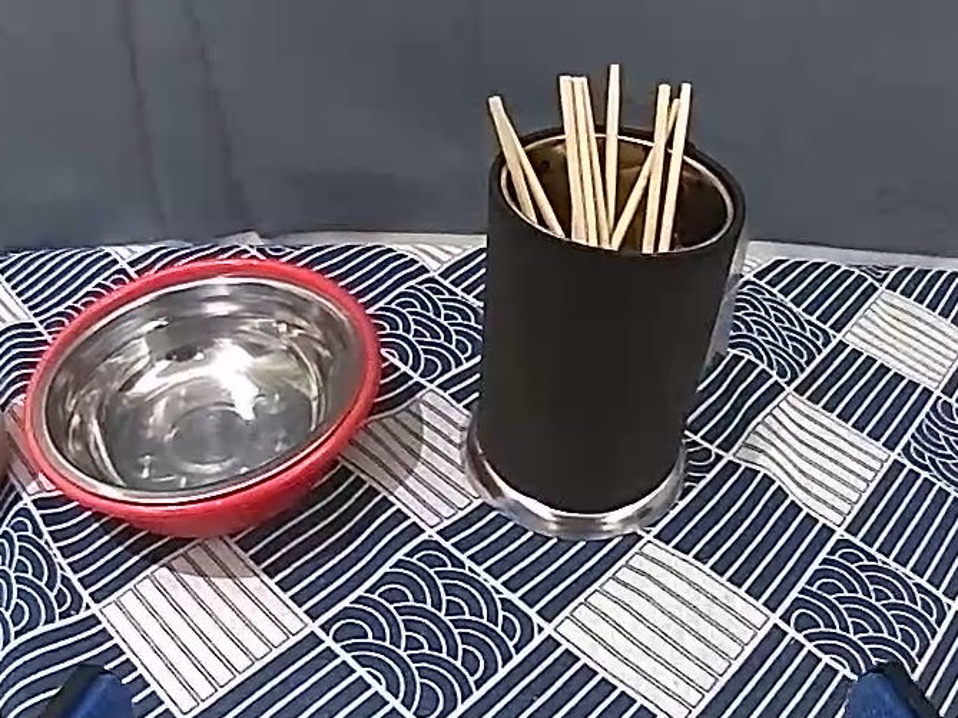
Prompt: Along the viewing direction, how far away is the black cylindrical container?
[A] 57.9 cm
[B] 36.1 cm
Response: B

